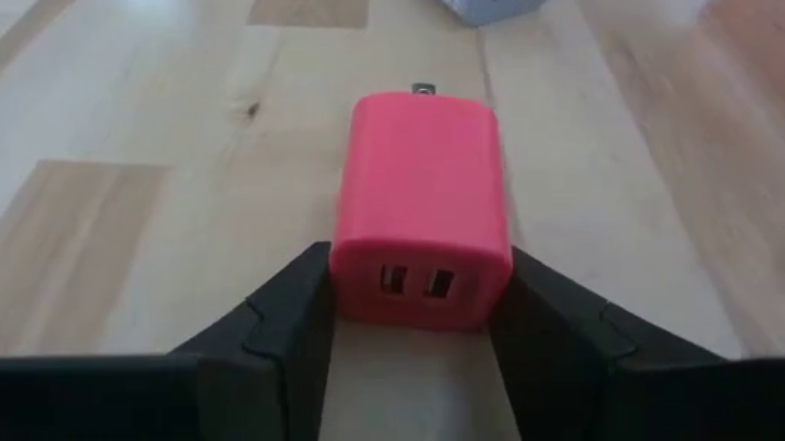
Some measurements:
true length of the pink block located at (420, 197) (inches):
1.9
